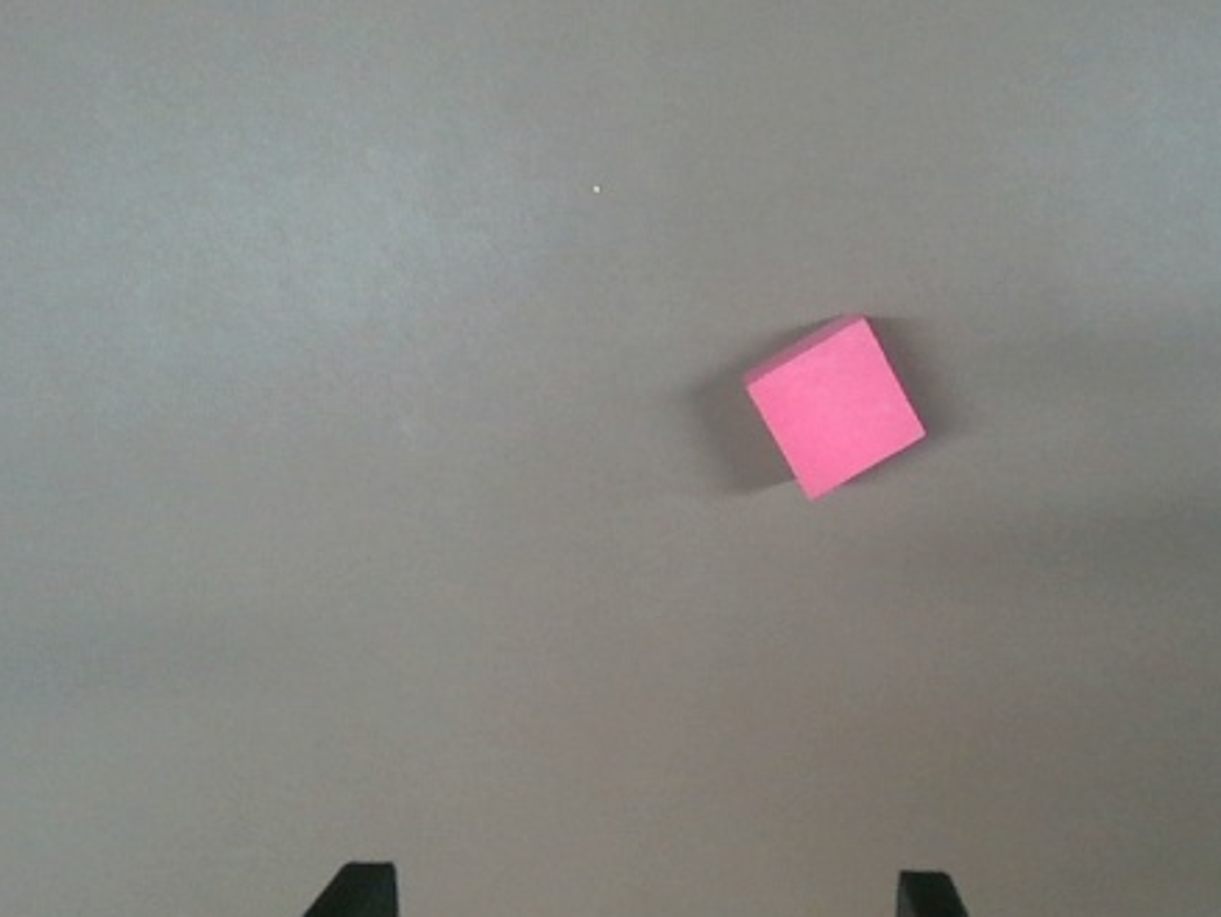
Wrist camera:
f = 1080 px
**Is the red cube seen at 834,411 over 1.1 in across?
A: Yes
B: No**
A

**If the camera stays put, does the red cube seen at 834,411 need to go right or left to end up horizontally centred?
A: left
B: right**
A

